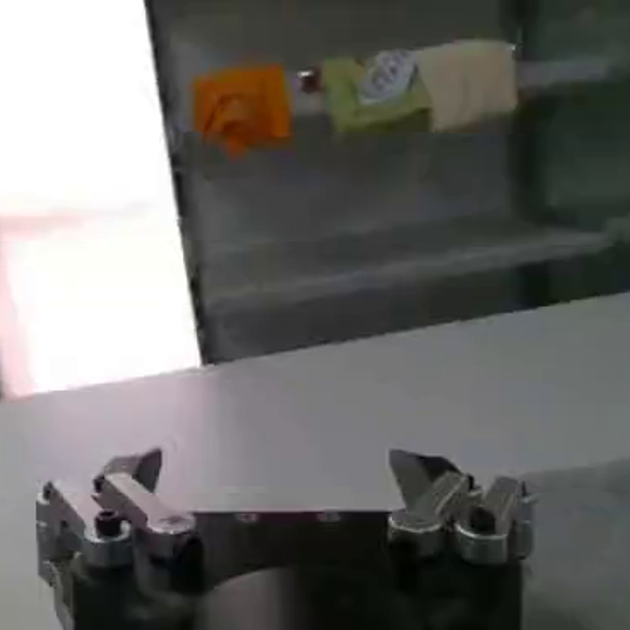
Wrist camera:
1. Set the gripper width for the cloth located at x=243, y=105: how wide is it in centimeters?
~17.7 cm.
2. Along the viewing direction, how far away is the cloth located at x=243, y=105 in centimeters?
~104.1 cm.
